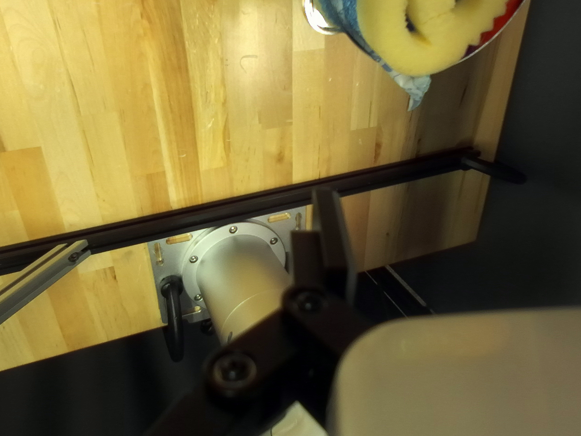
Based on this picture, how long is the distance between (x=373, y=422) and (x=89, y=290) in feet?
1.66

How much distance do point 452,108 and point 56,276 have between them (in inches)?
18.87

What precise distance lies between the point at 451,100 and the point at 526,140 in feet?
0.39

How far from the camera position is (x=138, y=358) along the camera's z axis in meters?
0.80

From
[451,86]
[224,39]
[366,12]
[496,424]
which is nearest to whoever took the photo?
[496,424]

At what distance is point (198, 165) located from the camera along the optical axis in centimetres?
49.4

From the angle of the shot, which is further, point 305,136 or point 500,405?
point 305,136

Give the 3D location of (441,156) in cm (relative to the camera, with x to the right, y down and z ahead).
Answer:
(19.1, -7.8, 61.6)

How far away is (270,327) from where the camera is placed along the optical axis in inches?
4.05

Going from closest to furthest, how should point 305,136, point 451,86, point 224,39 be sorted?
point 224,39 → point 305,136 → point 451,86

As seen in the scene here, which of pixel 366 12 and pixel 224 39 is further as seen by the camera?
pixel 224 39

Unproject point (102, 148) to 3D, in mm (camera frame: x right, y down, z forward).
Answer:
(-178, -66, 447)

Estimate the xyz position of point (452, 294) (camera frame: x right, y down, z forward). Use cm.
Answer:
(26.8, 12.7, 80.7)

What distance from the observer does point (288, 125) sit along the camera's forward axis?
513 millimetres

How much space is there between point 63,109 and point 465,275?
0.62m

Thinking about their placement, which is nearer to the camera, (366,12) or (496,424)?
(496,424)

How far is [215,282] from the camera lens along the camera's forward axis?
1.536ft

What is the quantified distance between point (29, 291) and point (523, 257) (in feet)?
1.97

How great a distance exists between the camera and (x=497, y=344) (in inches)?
2.93

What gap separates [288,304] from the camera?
3.98 inches

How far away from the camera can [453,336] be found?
2.98 inches

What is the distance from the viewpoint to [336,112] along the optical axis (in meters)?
0.53

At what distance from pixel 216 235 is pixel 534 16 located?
17.52 inches
